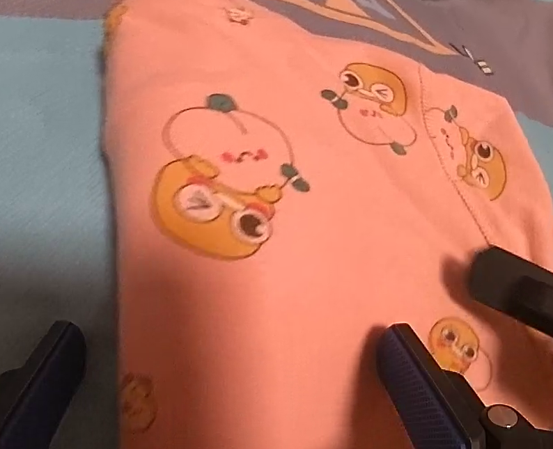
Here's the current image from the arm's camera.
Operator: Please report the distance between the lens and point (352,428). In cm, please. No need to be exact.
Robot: Estimated at 10 centimetres.
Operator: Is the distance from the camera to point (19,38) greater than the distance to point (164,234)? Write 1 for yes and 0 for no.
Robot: 1
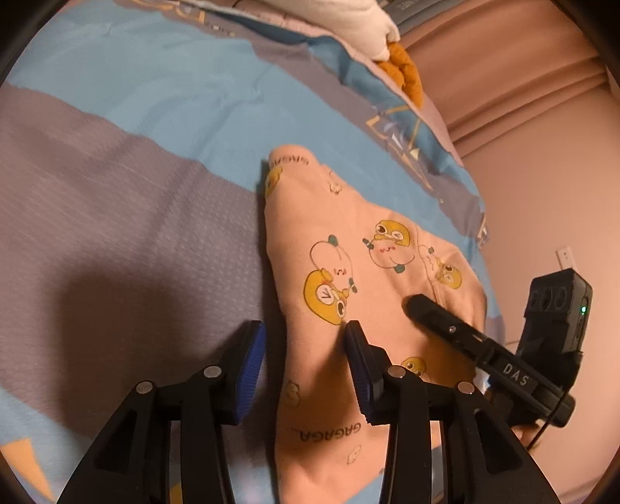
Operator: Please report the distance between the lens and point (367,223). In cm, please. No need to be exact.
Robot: Estimated at 17 centimetres.
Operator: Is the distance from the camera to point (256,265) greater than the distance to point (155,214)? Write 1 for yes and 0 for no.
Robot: 1
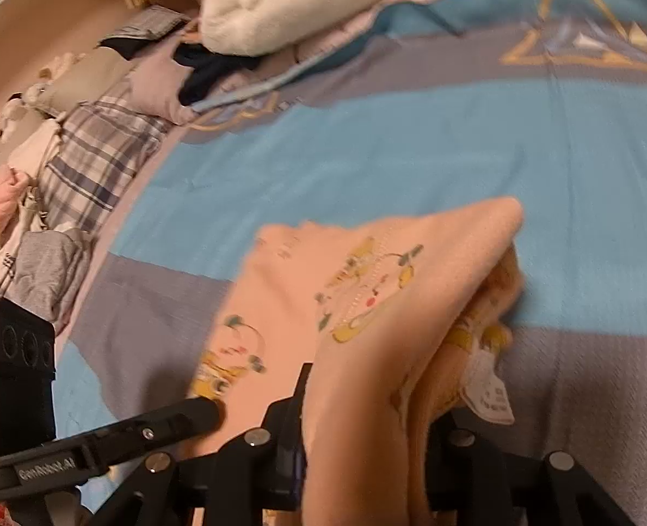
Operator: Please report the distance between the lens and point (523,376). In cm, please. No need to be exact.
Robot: Estimated at 12 centimetres.
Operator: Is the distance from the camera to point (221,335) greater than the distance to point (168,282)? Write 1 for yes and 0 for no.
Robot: 0
